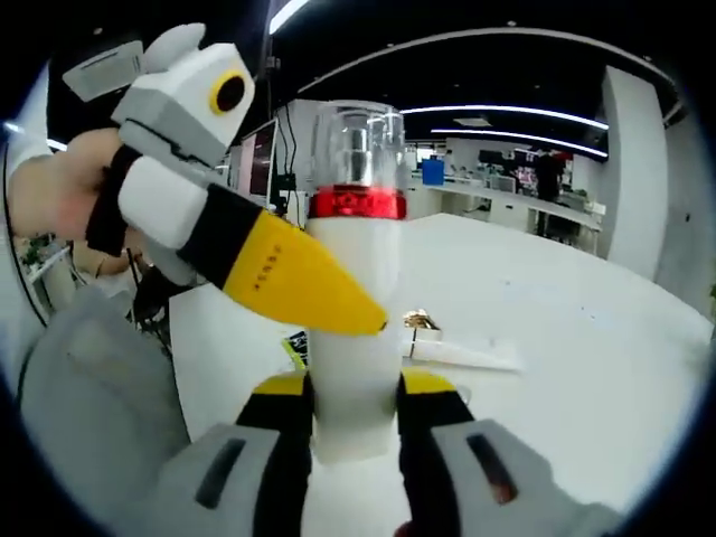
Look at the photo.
What is the direct line distance between the point at (x=509, y=324) and the point at (x=323, y=304), in inches? 14.6
The point at (x=323, y=304) and the point at (x=468, y=188): which is further from the camera? point at (x=468, y=188)
What's the front-to-back distance from the point at (x=509, y=324) to the point at (x=424, y=161), relative to the camera, in inches? 91.6
Where along the depth axis is the point at (x=341, y=182), counting from the camera, in inches? 2.9
Is the point at (x=479, y=332) in front of the point at (x=498, y=376), as seen from the camera? Reply YES or NO. NO
